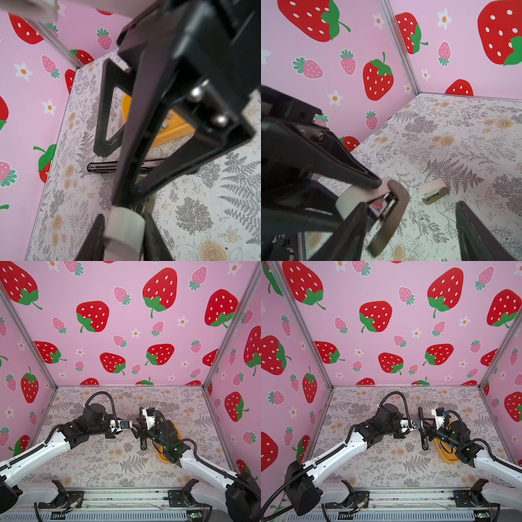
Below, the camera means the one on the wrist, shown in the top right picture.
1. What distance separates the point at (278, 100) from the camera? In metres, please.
0.120 metres.
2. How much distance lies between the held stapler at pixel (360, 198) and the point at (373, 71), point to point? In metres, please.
0.704 metres.
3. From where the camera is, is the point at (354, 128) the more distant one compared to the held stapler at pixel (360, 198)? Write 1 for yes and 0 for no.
1
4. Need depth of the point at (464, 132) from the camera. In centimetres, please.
44.3 centimetres.
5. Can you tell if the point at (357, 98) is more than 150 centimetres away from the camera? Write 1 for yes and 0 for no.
0
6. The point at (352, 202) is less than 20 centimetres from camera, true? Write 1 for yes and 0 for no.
1
